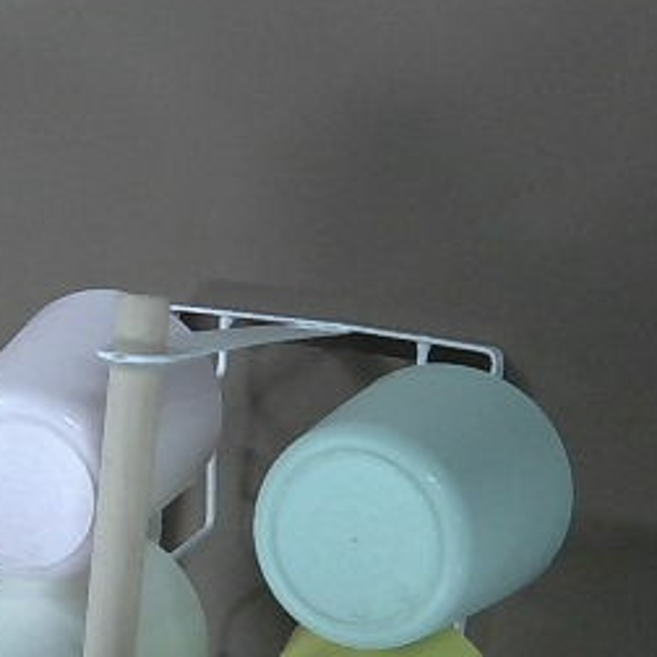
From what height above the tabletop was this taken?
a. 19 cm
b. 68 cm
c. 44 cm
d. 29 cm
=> c. 44 cm
